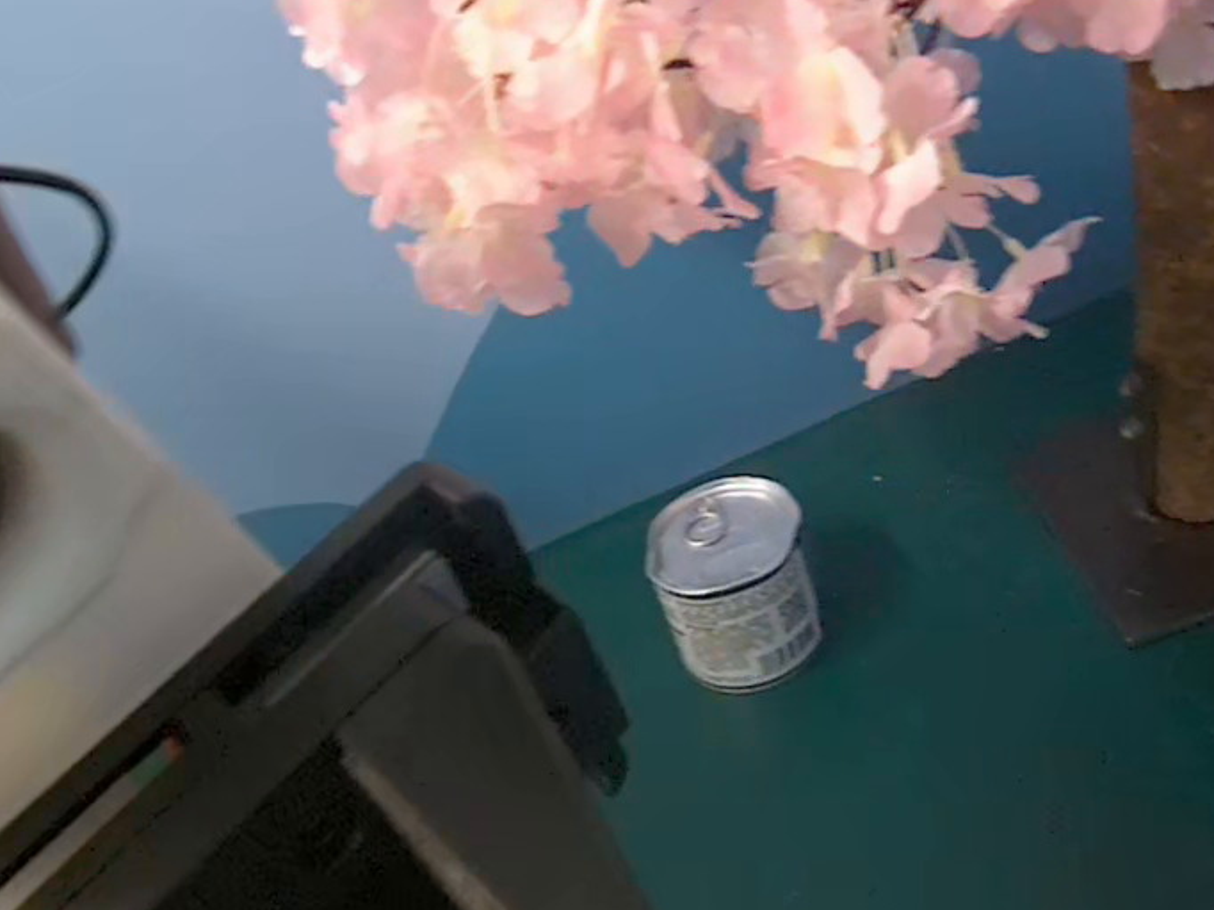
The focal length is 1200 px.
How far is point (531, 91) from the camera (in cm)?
33.8
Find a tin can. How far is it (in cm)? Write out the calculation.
Position in the image: (728, 561)
Opposite edges: (714, 482), (749, 689)
Size in the image = sqrt((749 - 714)**2 + (689 - 482)**2) = 210 px
Physical size ~ 9.6 cm
Depth = focal length * physical size / size in the image = 1200 * 9.6 / 210 = 54.9 cm
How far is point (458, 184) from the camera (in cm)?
34.6
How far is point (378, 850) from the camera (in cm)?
13.8
